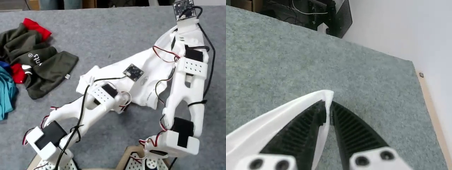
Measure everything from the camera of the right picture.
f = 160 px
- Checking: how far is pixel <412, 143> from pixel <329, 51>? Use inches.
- 10.9 inches
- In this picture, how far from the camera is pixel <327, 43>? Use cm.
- 37.9 centimeters
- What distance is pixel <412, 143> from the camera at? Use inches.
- 13.9 inches
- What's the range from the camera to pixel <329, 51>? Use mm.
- 372 millimeters
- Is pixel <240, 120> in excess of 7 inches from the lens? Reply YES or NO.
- YES
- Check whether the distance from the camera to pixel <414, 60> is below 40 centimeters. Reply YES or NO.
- NO
